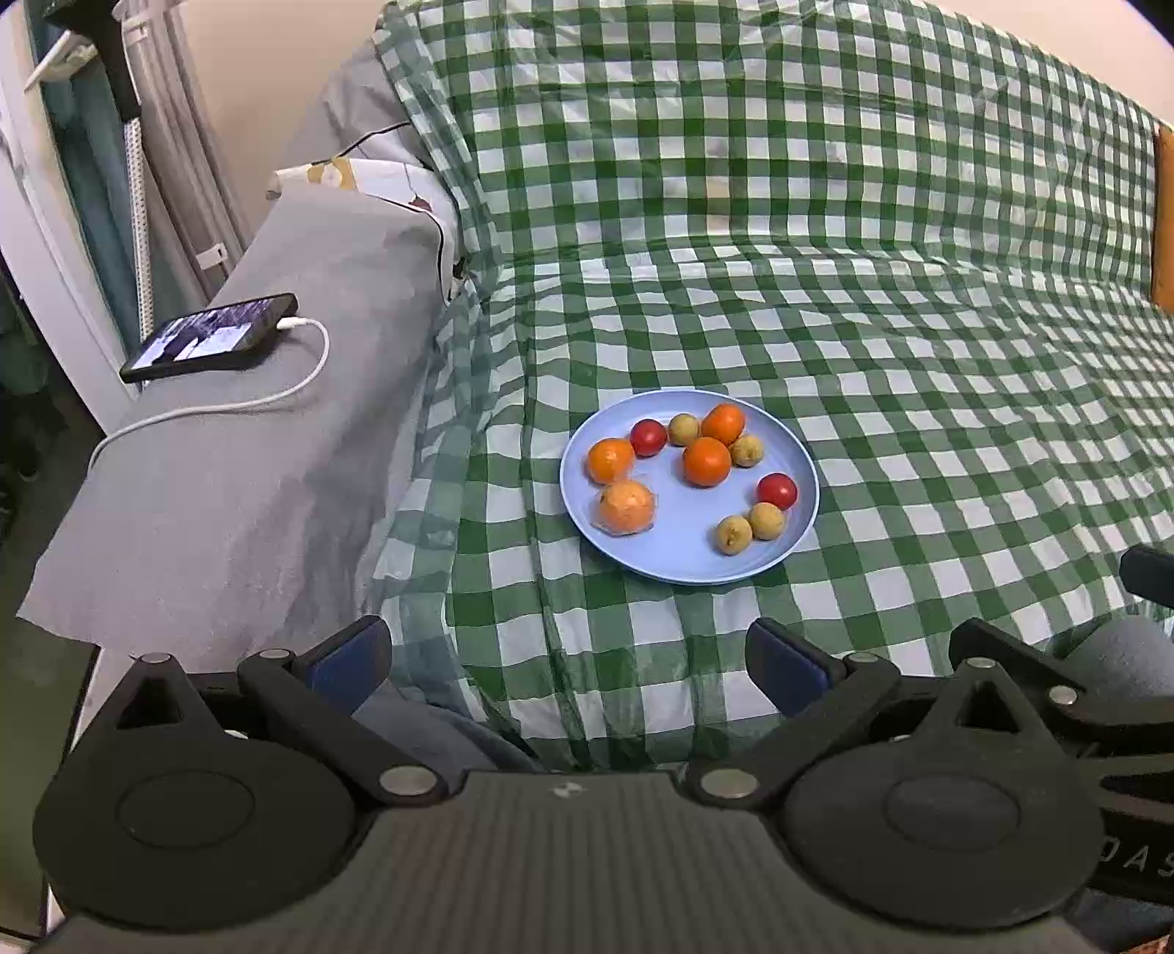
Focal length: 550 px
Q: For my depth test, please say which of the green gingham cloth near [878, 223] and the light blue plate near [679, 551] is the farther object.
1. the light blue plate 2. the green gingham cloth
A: 2.
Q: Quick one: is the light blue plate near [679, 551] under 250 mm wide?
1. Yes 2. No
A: 1.
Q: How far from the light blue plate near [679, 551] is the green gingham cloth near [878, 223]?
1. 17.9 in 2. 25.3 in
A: 2.
